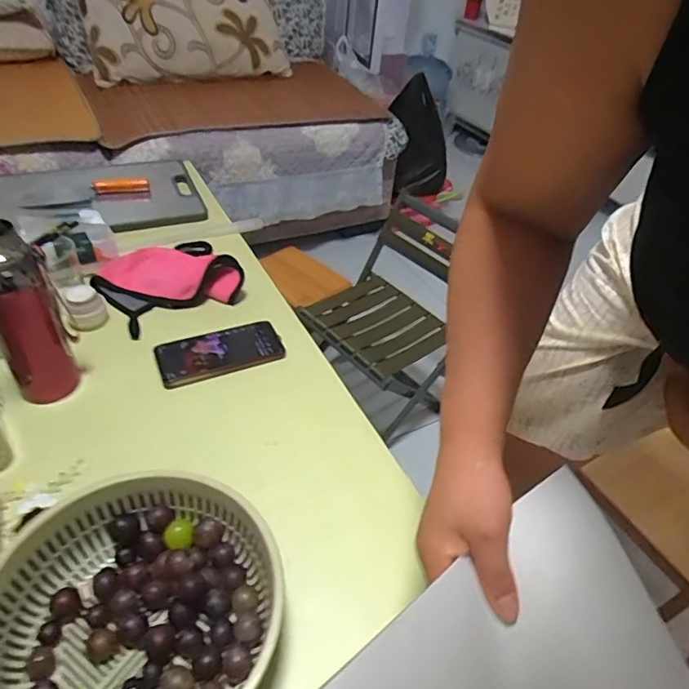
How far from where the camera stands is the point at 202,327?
0.72 meters

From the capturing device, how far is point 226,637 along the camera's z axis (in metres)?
0.43

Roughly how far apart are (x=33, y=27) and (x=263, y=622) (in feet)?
6.66

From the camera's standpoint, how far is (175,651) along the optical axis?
42.0cm

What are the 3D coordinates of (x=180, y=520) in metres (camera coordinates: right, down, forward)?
(-0.156, 0.167, 0.487)

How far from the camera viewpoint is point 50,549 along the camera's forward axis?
44.7cm

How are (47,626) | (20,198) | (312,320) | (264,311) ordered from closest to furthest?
(47,626) → (264,311) → (20,198) → (312,320)

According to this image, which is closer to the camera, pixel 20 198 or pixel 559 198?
pixel 559 198

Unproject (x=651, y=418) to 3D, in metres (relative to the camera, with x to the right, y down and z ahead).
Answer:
(0.337, 0.081, 0.562)

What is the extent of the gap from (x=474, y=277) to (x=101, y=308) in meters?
0.54

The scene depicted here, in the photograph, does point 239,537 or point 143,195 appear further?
point 143,195

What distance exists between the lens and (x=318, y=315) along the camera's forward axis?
1157 millimetres

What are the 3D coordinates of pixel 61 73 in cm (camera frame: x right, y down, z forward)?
(-96.8, -92.9, 175.2)

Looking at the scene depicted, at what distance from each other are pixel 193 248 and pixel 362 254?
1217 mm

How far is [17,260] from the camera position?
0.51 meters

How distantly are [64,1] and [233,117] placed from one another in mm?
661

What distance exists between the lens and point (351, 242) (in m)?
1.96

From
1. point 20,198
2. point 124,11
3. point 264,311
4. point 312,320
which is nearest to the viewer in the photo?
point 264,311

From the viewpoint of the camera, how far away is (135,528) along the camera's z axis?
47.6 centimetres

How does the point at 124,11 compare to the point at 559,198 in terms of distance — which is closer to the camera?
the point at 559,198

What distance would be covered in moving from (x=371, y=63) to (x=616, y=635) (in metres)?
2.12

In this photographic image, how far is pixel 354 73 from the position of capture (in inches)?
81.30

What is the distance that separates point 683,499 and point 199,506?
0.78 meters
